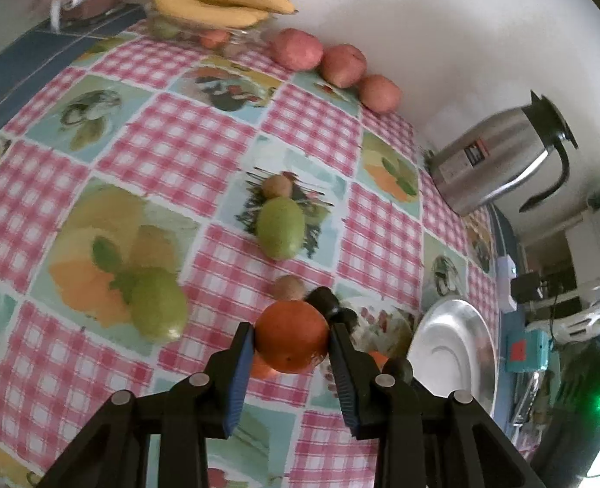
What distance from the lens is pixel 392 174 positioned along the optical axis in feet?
1.141

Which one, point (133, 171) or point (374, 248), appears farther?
point (374, 248)

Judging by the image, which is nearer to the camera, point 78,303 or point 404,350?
point 78,303

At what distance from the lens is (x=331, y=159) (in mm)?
302

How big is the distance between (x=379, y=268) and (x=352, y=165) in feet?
0.426

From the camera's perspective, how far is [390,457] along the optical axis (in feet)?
0.146

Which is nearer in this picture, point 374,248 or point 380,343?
point 380,343

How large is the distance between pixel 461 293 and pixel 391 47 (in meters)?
0.417

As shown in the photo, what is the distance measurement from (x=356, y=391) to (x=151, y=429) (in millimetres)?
66

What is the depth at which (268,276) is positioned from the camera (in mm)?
217

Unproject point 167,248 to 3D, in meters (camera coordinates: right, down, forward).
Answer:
(-0.102, 0.002, 0.187)

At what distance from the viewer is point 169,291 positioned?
0.150 meters

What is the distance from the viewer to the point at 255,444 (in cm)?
15.7

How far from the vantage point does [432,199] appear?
0.380 meters

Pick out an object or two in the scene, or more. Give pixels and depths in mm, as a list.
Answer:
- orange [293,336]: 108 mm

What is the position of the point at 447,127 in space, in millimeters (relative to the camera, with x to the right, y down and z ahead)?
(302, -241, 444)

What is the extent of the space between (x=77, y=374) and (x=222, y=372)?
5.62 inches

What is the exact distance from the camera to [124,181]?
0.186 m
